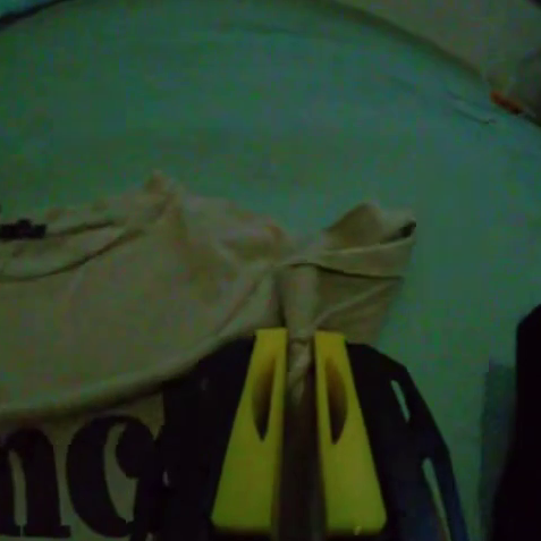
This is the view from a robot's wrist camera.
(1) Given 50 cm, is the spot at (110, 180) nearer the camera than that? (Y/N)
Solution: Y
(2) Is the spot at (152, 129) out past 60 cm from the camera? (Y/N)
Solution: N
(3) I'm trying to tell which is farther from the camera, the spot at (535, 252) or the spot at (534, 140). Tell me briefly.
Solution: The spot at (534, 140), I'd say.
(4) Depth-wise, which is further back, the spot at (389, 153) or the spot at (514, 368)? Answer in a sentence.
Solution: It would be the spot at (389, 153).
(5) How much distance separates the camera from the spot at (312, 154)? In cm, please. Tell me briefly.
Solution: 42.6 cm.
